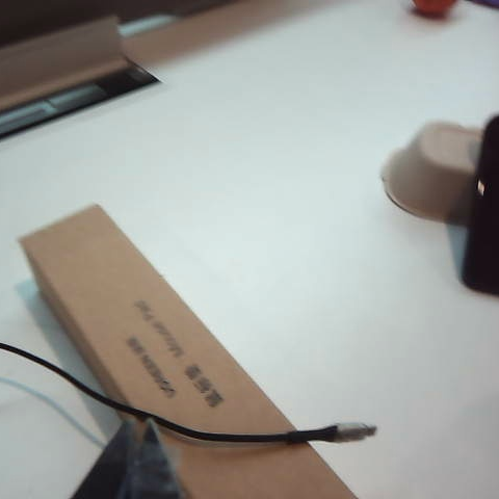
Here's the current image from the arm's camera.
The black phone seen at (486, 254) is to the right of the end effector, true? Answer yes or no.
yes
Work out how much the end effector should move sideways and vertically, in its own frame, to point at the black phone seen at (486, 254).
right 26.0 centimeters, down 11.7 centimeters
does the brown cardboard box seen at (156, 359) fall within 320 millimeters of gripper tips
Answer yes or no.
yes
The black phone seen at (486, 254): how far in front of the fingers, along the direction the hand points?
28.6 centimeters
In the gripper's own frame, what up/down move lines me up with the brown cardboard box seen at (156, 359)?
down 11.3 centimeters
